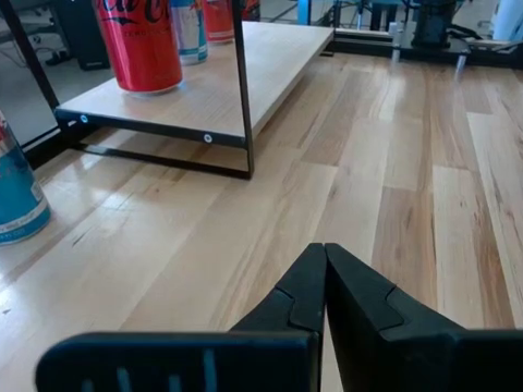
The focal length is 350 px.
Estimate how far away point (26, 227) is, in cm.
25.5
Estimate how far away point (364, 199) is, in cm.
30.2
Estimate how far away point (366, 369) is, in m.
0.065
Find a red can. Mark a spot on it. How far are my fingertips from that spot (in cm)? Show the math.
Where the fingertips would meet: pixel (325, 260), depth ≈ 11.0 cm
Red can: pixel (134, 20), depth ≈ 31.0 cm
Forward = object depth − fingertip depth = 31.0 − 11.0 = 20.0 cm
Right of the fingertips ≈ -15.1 cm
Down from the fingertips ≈ -17.8 cm
Total distance = √(forward² + right² + down²) = √(20.0² + (-15.1)² + (-17.8)²) = 30.7 cm
